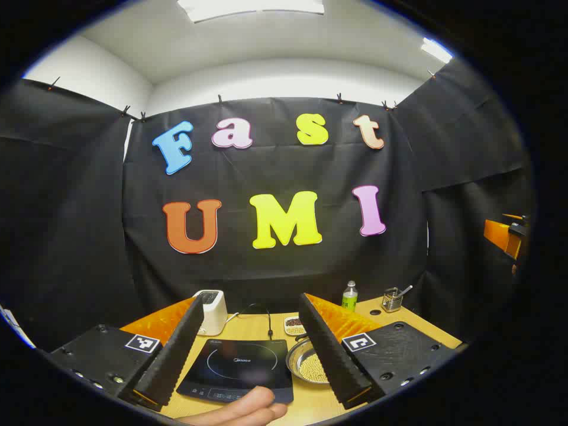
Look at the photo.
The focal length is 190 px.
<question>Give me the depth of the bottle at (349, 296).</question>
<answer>I'd say 639 millimetres.</answer>
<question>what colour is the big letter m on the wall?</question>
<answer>the letter m is bright yellow.</answer>
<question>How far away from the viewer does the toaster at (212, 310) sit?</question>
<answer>It's 549 millimetres away.</answer>
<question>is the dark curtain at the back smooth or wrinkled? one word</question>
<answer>wrinkled</answer>
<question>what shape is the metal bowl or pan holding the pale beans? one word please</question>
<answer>round</answer>
